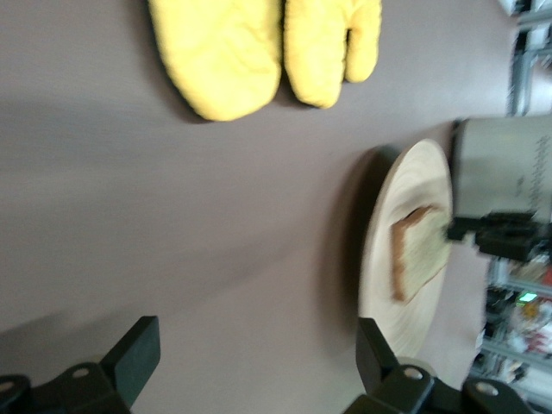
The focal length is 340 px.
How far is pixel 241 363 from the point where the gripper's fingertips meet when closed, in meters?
0.114

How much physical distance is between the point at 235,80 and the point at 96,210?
0.108m

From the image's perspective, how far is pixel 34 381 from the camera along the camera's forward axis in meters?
0.153

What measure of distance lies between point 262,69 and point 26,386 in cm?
19.8

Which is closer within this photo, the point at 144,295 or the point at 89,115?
the point at 89,115

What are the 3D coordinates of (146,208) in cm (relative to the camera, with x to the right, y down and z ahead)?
(-7.4, -0.1, 18.5)

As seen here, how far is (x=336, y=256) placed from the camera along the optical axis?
1.163 feet

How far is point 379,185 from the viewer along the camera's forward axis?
418 millimetres

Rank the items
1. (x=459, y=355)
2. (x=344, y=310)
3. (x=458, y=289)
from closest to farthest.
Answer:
1. (x=344, y=310)
2. (x=458, y=289)
3. (x=459, y=355)

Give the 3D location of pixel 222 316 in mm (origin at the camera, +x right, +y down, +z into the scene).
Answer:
(-40, 76, 239)

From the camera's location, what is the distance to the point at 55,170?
0.491 feet

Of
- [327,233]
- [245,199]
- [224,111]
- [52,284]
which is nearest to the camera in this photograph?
[52,284]

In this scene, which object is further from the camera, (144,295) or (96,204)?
(144,295)

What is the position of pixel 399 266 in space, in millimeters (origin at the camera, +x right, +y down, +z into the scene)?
(157, 73, 434)

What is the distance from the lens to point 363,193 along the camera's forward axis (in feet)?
1.267

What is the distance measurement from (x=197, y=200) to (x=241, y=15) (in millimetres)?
117

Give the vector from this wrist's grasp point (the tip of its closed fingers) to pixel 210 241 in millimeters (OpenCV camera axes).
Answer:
(-35, -41, 59)

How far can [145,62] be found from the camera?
0.574ft

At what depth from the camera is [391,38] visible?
39.6 cm

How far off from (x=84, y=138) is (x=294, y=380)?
278 mm

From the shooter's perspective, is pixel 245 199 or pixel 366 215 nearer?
pixel 245 199

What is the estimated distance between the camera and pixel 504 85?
3.476 ft

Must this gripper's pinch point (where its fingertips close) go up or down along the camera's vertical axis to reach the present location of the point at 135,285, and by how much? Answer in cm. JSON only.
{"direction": "up", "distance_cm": 2.1}

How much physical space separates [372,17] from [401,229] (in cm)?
24.1

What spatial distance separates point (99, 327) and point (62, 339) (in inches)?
0.67

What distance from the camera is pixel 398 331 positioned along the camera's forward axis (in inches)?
19.21

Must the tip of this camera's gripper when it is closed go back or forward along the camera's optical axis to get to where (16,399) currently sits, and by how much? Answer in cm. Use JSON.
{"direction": "back", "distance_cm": 7.0}
